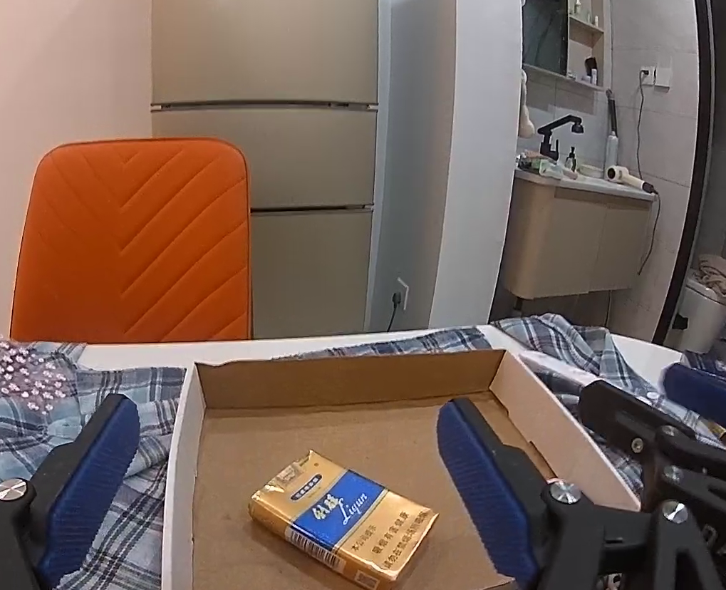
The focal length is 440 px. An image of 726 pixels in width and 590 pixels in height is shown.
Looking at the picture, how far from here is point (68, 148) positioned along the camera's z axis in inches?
19.47

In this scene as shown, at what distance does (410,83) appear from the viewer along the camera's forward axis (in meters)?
1.313

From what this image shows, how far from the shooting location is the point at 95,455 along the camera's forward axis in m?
0.077

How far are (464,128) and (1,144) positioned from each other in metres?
1.506

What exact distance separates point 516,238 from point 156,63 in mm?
1190

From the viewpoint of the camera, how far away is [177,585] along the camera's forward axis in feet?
0.453

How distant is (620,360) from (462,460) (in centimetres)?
36.6

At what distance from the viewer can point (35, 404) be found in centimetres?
24.0

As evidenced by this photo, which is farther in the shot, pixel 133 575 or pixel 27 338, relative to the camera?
pixel 27 338

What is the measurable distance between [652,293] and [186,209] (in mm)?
1977

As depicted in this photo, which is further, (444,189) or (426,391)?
(444,189)

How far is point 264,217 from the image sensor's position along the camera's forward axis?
3.194 ft

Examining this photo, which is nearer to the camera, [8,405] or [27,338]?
[8,405]

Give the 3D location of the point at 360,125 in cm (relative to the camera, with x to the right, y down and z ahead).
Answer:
(0.4, -39.1, 96.8)

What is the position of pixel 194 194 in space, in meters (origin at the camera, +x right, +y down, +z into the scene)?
(-0.205, -0.126, 0.503)

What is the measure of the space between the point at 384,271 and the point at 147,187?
1.207m

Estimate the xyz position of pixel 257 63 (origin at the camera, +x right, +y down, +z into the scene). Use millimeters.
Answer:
(-212, -503, 833)

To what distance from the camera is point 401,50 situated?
1336 mm

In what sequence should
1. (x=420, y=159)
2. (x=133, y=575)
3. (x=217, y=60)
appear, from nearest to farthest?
(x=133, y=575) < (x=217, y=60) < (x=420, y=159)

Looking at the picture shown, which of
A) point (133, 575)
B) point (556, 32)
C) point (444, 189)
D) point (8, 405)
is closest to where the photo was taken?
point (133, 575)

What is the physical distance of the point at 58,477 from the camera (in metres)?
0.066

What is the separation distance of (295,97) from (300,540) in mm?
903

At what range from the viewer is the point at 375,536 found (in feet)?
0.635
